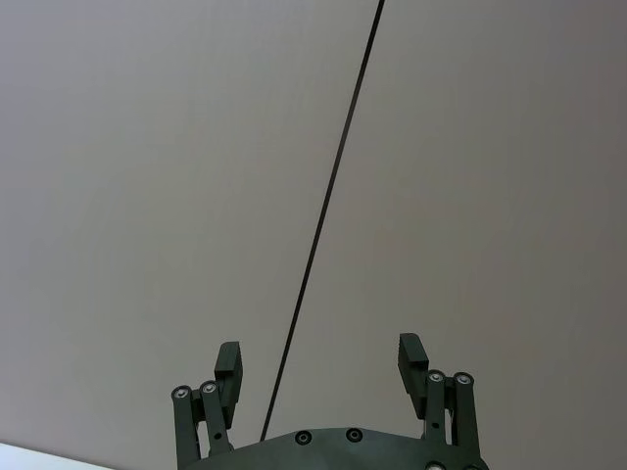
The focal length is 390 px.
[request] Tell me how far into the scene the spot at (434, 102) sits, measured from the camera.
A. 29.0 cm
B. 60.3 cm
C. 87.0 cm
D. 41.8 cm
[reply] A. 29.0 cm
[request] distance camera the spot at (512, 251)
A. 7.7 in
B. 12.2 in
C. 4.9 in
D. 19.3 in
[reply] B. 12.2 in
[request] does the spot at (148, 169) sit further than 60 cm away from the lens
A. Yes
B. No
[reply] B. No
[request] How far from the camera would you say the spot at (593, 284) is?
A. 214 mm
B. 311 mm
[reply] B. 311 mm
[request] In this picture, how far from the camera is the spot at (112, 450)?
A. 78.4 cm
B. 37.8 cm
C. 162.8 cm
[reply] B. 37.8 cm
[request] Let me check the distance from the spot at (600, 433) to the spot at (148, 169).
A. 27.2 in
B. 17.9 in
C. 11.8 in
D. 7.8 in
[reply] B. 17.9 in
